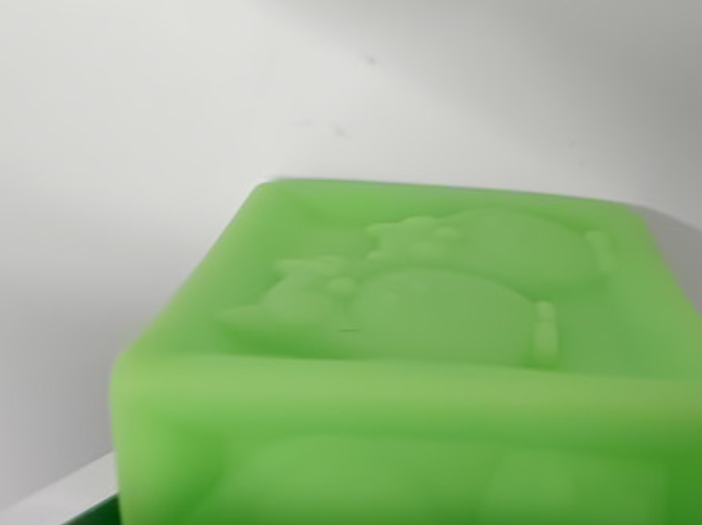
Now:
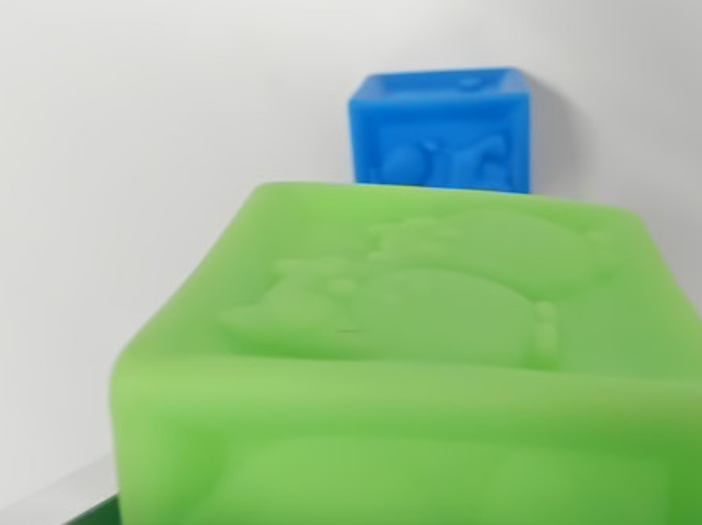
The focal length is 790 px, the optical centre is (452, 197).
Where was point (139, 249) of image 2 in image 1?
out of view
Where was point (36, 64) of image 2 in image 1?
out of view
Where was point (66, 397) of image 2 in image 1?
out of view
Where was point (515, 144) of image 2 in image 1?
out of view
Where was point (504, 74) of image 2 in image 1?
out of view
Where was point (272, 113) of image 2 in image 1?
out of view
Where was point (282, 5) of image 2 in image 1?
out of view
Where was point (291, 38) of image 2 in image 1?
out of view
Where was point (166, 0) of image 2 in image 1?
out of view
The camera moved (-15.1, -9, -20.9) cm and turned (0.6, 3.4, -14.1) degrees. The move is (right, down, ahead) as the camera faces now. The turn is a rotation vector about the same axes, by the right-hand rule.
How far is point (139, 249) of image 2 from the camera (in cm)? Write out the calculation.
Same point in image 1: out of view, so can't triangulate
Estimated depth ≈ 30.3 cm
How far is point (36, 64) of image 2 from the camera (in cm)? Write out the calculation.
Same point in image 1: out of view, so can't triangulate
Estimated depth ≈ 28.5 cm
